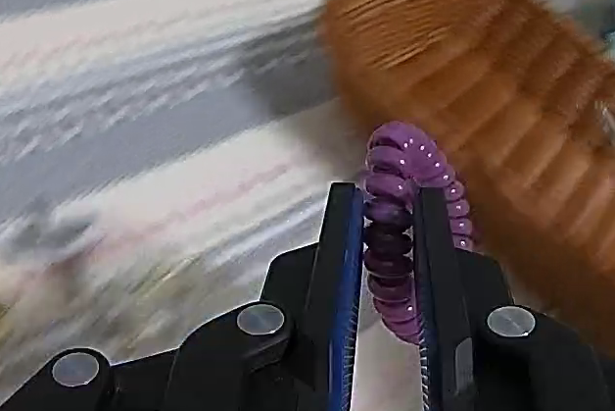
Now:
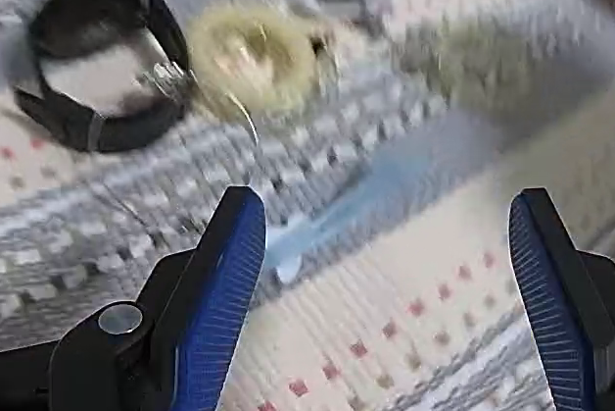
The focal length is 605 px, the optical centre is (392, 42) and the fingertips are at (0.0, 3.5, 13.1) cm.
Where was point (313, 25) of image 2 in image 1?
out of view
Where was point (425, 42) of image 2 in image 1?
[125, 298]
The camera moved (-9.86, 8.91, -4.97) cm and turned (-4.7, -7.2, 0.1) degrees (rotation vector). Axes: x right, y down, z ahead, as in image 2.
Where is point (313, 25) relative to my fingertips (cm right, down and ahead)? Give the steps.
Match in image 1: out of view, so can't triangulate
Estimated depth ≈ 28.1 cm
Right of the camera = (x - centre x) * depth / focal length = (313 - 392) * 28.1 / 605 = -3.7 cm
Down from the camera = (y - centre y) * depth / focal length = (25 - 42) * 28.1 / 605 = -0.8 cm
From the fingertips = (right, down, depth) - fingertips = (-3.7, -0.8, 28.1) - (0.0, 3.5, 13.1) = (-3.7, -4.3, 15.0) cm
Would the fingertips close on that exact spot? no
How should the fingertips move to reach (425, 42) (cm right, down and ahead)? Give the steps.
Match in image 1: (125, 298)
Lens distortion: too large to triangulate
Estimated depth ≈ 29.4 cm
Right of the camera = (x - centre x) * depth / focal length = (425 - 392) * 29.4 / 605 = 1.6 cm
Down from the camera = (y - centre y) * depth / focal length = (42 - 42) * 29.4 / 605 = 0.0 cm
From the fingertips = (right, down, depth) - fingertips = (1.6, 0.0, 29.4) - (0.0, 3.5, 13.1) = (1.6, -3.5, 16.3) cm
Would the fingertips close on that exact spot? no
